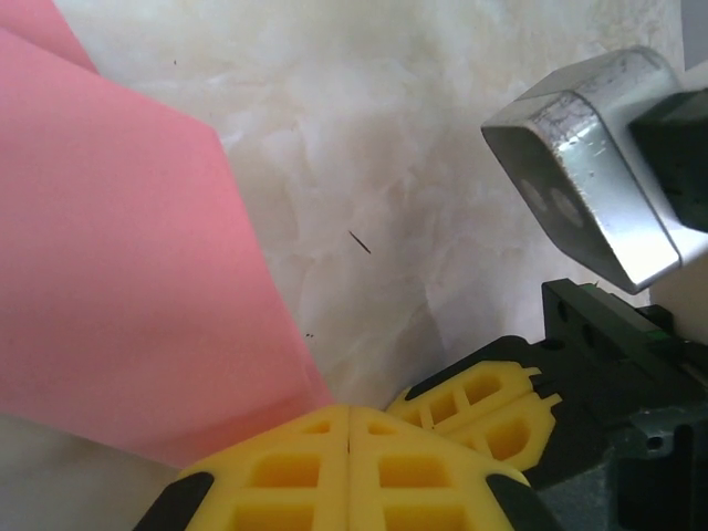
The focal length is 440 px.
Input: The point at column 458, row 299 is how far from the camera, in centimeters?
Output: 15.7 cm.
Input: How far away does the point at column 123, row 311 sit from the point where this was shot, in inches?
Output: 3.2 in.
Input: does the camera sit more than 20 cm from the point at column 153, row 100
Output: Nope.
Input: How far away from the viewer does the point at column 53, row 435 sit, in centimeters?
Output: 7.5 cm.
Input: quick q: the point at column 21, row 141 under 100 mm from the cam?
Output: Yep.
